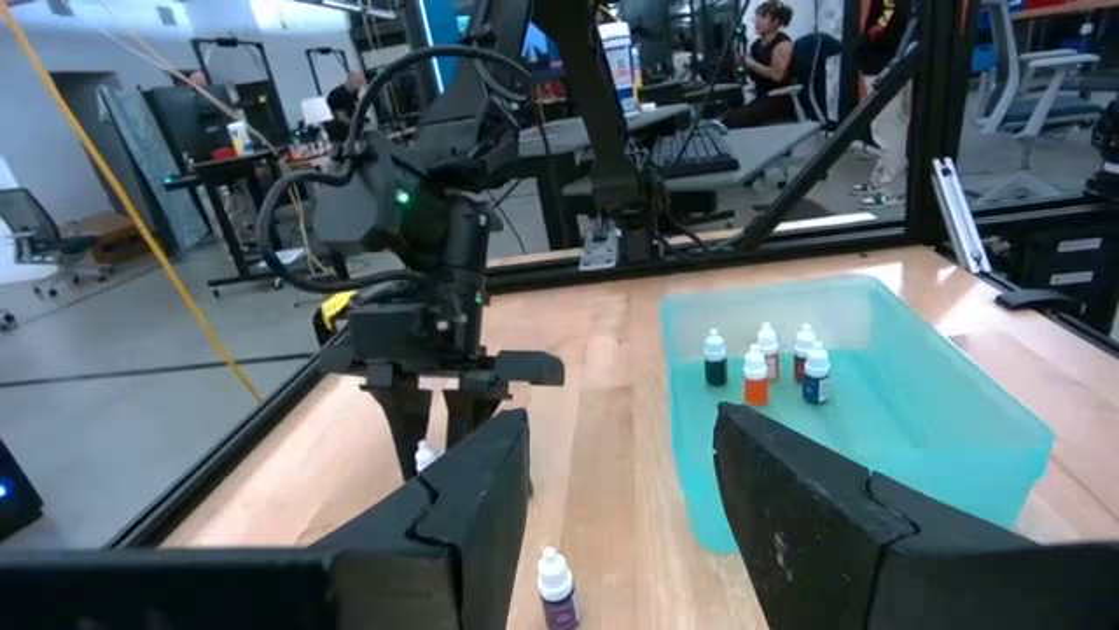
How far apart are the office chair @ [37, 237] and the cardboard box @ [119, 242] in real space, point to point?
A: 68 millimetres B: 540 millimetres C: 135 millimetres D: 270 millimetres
B: 540 millimetres
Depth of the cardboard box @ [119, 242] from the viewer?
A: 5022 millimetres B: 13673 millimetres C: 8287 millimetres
A: 5022 millimetres
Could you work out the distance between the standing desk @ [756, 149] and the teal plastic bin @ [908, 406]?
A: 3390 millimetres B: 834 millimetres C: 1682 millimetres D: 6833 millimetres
B: 834 millimetres
